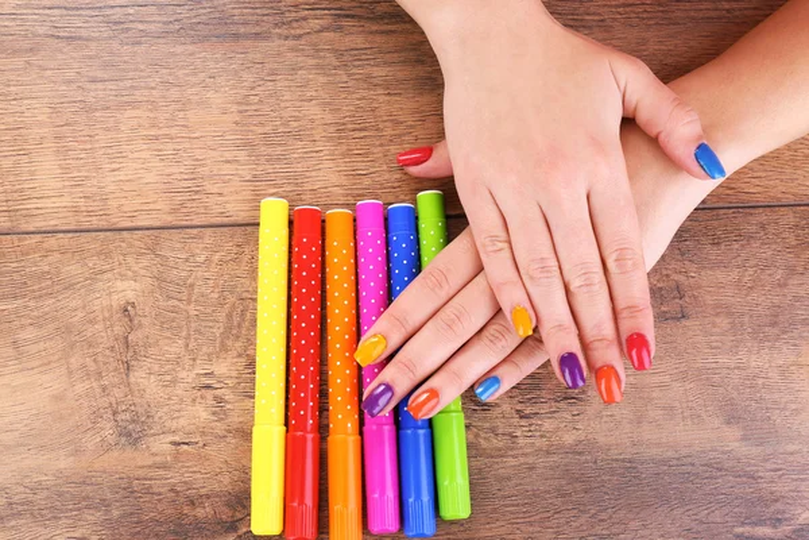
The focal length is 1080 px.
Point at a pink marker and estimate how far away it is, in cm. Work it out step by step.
Pixel: (380, 423)
Edge pixels: (370, 201), (383, 533)
Size in the image = √((383 - 370)² + (533 - 201)²) = 332 px
Real size ≈ 13.8 cm
Distance = focal length · real size / size in the image = 1080 · 13.8 / 332 = 44.9 cm
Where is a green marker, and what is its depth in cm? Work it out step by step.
Pixel: (453, 411)
Edge pixels: (429, 192), (456, 519)
Size in the image = √((456 - 429)² + (519 - 192)²) = 328 px
Real size ≈ 13.7 cm
Distance = focal length · real size / size in the image = 1080 · 13.7 / 328 = 45.1 cm
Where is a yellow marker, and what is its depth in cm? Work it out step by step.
Pixel: (271, 371)
Edge pixels: (266, 533), (274, 199)
Size in the image = √((274 - 266)² + (533 - 199)²) = 334 px
Real size ≈ 14.1 cm
Distance = focal length · real size / size in the image = 1080 · 14.1 / 334 = 45.6 cm
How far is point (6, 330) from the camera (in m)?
0.474
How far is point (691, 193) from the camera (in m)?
0.467
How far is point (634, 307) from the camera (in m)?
0.438
